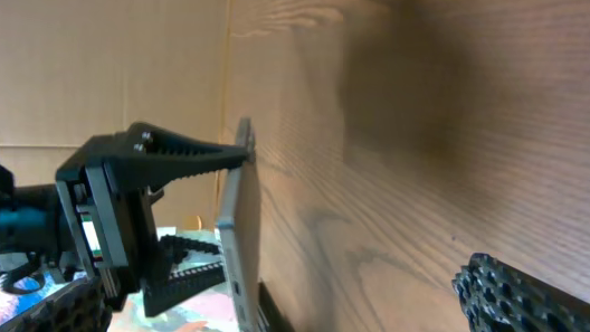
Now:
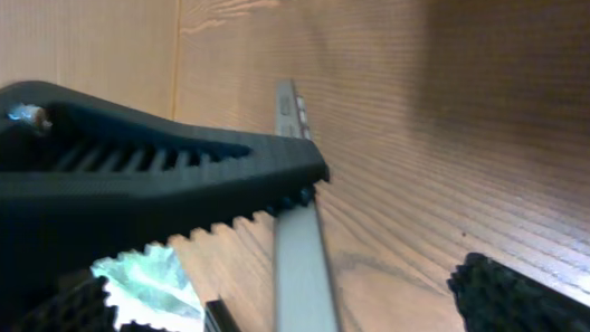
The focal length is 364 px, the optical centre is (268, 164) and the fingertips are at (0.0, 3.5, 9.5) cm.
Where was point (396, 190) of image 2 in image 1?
[404, 198]
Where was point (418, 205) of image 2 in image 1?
[420, 211]
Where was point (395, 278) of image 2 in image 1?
[402, 272]
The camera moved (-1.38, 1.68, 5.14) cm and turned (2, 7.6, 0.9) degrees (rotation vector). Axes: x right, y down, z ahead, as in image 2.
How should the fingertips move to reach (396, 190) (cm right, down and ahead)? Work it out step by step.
In image 1: (404, 198)
Lens distortion: small
Corrected for the turn = (404, 198) rotated by (-2, -7.6, -0.9) degrees = (352, 208)
Parallax in x = 352 − 396 = -44 px
Pixels from centre = 352 − 268 = 84 px
Depth = (focal length × move right − pixels from centre × move ahead) / parallax = (364 × (-1.38) − 84 × 5.14) / (-44) = (-502.32 − 431.76) / (-44) = -934.08 / (-44) = 21.2 cm
Right of the camera = (x − centre x) × depth / focal length = (396 − 268) × 21.2 / 364 = 7.5 cm
Down from the camera = (y − centre y) × depth / focal length = (190 − 164) × 21.2 / 364 = 1.5 cm
Offset = (right, down, depth) − fingertips = (7.5, 1.5, 21.2) − (0.0, 3.5, 9.5) = (7.5, -2.0, 11.7) cm
If I closed now, would that point be between the fingertips? no
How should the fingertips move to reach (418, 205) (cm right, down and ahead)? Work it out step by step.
In image 1: (420, 211)
Lens distortion: small
Corrected for the turn = (420, 211) rotated by (-2, -7.6, -0.9) degrees = (367, 220)
Parallax in x = 367 − 418 = -51 px
Pixels from centre = 367 − 268 = 99 px
Depth = (focal length × move right − pixels from centre × move ahead) / parallax = (364 × (-1.38) − 99 × 5.14) / (-51) = (-502.32 − 508.86) / (-51) = -1011.18 / (-51) = 19.8 cm
Right of the camera = (x − centre x) × depth / focal length = (418 − 268) × 19.8 / 364 = 8.2 cm
Down from the camera = (y − centre y) × depth / focal length = (205 − 164) × 19.8 / 364 = 2.2 cm
Offset = (right, down, depth) − fingertips = (8.2, 2.2, 19.8) − (0.0, 3.5, 9.5) = (8.2, -1.3, 10.3) cm
If I closed now, would that point be between the fingertips? no
